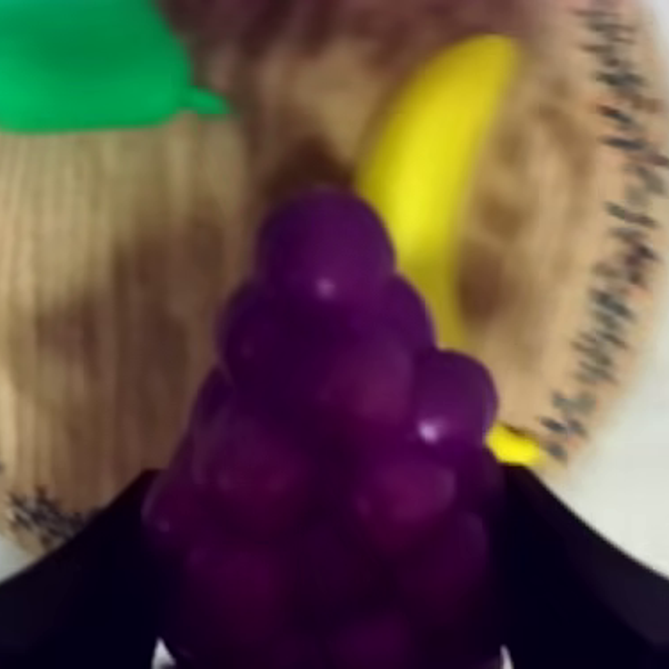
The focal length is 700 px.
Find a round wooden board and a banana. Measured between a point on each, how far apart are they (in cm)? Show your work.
Round wooden board: at (43, 251), depth ~ 20.6 cm
Banana: at (417, 166), depth ~ 19.4 cm
Gap across the image ~ 12.0 cm
Depth gap = 20.6 - 19.4 = 1.2 cm
Total distance = sqrt(gap across the image**2 + depth gap**2) = sqrt(12.0**2 + 1.2**2) = 12.1 cm
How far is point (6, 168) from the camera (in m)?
0.199
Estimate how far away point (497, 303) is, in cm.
23.4
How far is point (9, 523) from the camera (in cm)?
21.5
